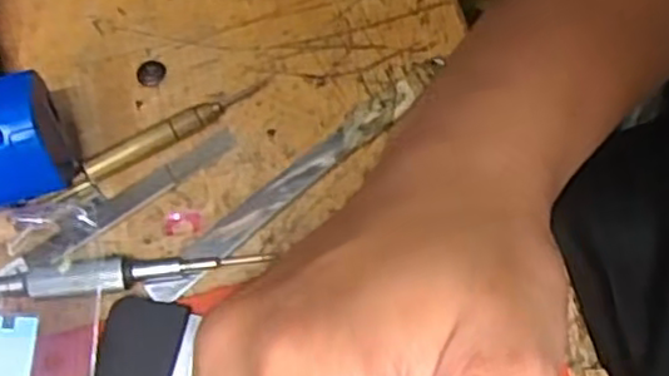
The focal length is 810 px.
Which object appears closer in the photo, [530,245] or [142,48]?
[530,245]

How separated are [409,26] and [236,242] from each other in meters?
0.10

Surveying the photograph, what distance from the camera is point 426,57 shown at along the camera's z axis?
295 millimetres

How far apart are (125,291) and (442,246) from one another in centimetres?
12.2

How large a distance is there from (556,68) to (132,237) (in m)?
0.15

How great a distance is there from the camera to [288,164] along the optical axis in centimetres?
28.4

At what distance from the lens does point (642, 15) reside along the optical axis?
248 millimetres

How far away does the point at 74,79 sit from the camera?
306mm

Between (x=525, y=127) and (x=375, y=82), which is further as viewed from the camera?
(x=375, y=82)

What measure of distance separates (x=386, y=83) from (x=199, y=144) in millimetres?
70

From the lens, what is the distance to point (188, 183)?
0.934ft

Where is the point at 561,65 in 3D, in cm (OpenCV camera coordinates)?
(6.4, -3.4, 23.0)

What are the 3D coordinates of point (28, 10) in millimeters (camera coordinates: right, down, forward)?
(-119, -69, 317)

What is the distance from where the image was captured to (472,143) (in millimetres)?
219

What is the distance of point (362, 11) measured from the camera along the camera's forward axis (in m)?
0.30

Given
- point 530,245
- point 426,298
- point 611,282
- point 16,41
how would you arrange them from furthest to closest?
point 611,282 > point 16,41 > point 530,245 > point 426,298

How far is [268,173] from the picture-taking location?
0.28m

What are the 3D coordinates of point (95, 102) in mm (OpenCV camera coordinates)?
(-88, -32, 301)

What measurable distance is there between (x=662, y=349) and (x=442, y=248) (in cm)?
27.5

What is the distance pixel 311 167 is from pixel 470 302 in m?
0.12

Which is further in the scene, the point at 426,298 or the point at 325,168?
the point at 325,168

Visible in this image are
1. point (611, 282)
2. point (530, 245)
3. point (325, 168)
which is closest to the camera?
point (530, 245)

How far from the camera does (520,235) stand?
0.665 ft
